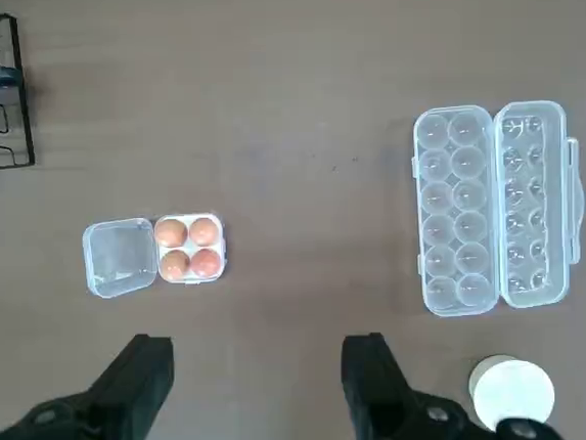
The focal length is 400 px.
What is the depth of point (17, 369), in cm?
65.6
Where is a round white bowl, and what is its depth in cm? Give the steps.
Location: (509, 390)
Edge pixels: (471, 396), (553, 383)
Size in pixels = √((553 - 471)² + (396 - 383)²) = 83 px
Physical size ≈ 12.3 cm
Distance from the camera = focal length × physical size / size in pixels = 400 × 12.3 / 83 = 59.3 cm
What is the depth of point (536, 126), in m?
0.582
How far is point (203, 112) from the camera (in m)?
0.606
